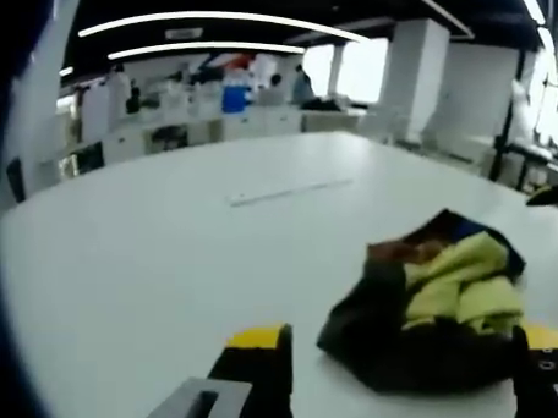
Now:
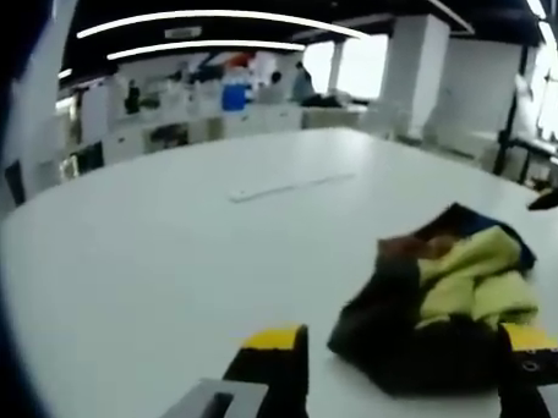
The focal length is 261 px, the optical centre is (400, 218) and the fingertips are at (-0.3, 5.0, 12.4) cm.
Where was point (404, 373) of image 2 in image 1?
[392, 373]
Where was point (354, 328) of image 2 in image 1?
[343, 329]
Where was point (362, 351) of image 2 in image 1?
[351, 351]
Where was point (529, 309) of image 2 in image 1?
[515, 313]
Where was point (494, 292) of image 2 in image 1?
[480, 296]
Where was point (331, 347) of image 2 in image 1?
[320, 347]
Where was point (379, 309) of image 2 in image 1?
[367, 311]
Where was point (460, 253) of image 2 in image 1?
[448, 258]
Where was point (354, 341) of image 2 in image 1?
[343, 341]
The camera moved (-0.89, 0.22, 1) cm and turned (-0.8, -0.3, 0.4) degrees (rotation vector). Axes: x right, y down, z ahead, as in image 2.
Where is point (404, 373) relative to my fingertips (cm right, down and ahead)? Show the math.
Match in image 1: (392, 373)
Lens distortion: too large to triangulate
Depth ≈ 17.0 cm
Right of the camera ≈ 0.3 cm
Down from the camera ≈ 11.6 cm
Offset = (right, down, depth) − fingertips = (0.3, 11.6, 17.0) − (-0.3, 5.0, 12.4) = (0.6, 6.6, 4.6) cm
If I closed now, would that point be between the fingertips? no
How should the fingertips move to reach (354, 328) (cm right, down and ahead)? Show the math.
Match in image 1: (343, 329)
Lens distortion: small
With the camera's turn undone = (343, 329) rotated by (0.8, 0.3, -0.4) degrees = (346, 325)
Parallax in x = 346 − 354 = -8 px, too small to triangulate
Depth ≈ 17.5 cm
Right of the camera ≈ -3.3 cm
Down from the camera ≈ 8.0 cm
Offset = (right, down, depth) − fingertips = (-3.3, 8.0, 17.5) − (-0.3, 5.0, 12.4) = (-3.0, 3.0, 5.1) cm
If I closed now, would that point be between the fingertips? no
